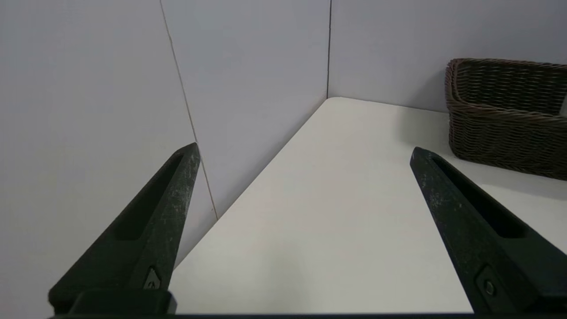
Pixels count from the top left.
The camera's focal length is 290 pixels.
How much distance separates the camera from pixel column 94, row 283? -> 62 millimetres
Not the pixel distance, the real one: how far is pixel column 159, row 240 from pixel column 317, row 199? -> 310 millimetres
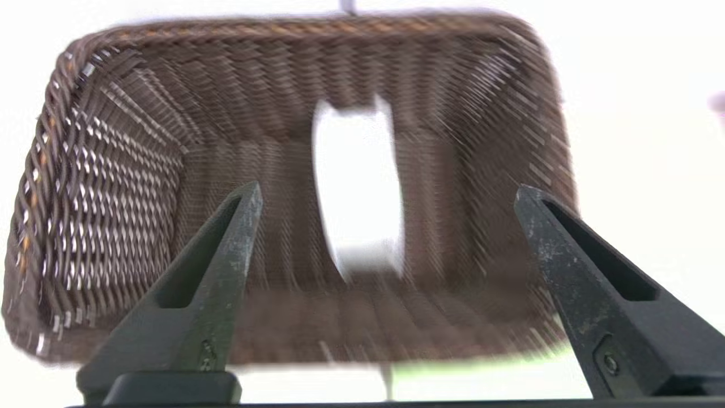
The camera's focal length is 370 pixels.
How much distance separates the camera from pixel column 365, row 167? -> 187 millimetres
Not the pixel distance, the real one: how far is pixel column 515, row 182 from pixel column 81, row 304? -> 266 millimetres
